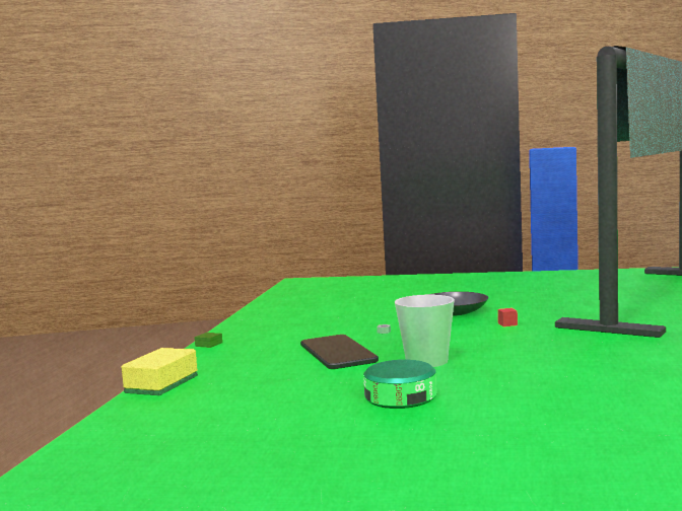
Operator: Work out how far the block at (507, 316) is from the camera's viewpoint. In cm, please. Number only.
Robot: 119.5
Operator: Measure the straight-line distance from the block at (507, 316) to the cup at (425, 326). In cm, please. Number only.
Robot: 25.7
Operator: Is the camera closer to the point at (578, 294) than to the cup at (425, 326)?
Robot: No
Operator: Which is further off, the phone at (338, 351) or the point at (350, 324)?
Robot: point at (350, 324)
